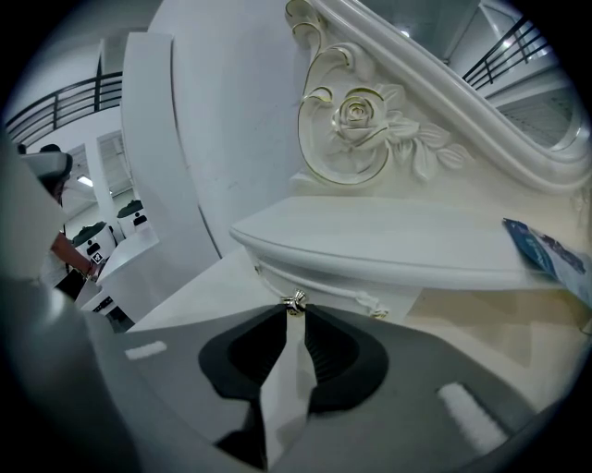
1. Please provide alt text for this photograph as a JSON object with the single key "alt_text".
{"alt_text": "A wide-angle view of a gripper with black fingers reaching towards an ornate white piece of furniture with carved floral decoration and a mirror."}
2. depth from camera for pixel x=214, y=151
That's 14.5 inches.
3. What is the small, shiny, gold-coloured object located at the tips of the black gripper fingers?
It is a drawer knob.
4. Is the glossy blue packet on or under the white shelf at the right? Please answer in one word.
On
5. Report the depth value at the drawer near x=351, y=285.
Somewhere near 4.1 inches.
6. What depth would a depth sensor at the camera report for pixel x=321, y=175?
Pixel x=321, y=175 sits about 7.0 inches away.
